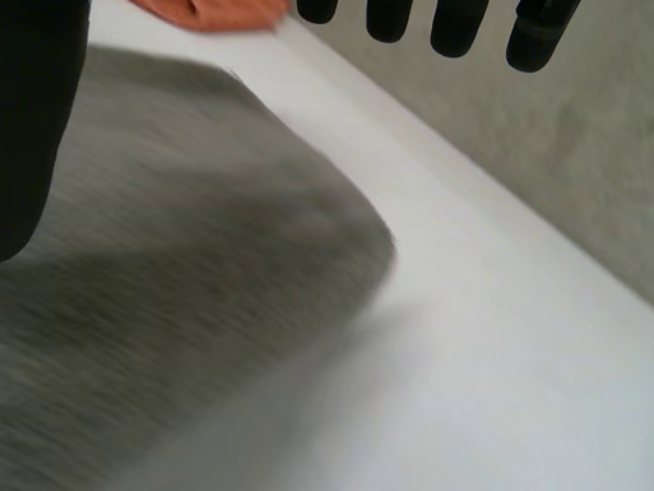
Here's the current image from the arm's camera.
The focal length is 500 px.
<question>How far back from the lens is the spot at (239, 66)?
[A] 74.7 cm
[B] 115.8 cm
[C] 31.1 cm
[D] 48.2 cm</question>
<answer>D</answer>
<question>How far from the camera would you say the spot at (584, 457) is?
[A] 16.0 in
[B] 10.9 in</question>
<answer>B</answer>
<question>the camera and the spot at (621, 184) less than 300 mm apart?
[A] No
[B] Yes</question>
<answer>A</answer>
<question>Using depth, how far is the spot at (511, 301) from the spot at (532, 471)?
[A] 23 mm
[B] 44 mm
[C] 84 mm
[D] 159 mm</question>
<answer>D</answer>
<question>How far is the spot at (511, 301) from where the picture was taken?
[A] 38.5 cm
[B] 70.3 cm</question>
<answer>A</answer>
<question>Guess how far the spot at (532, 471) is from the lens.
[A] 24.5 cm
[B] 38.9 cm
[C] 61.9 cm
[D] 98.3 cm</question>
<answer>A</answer>
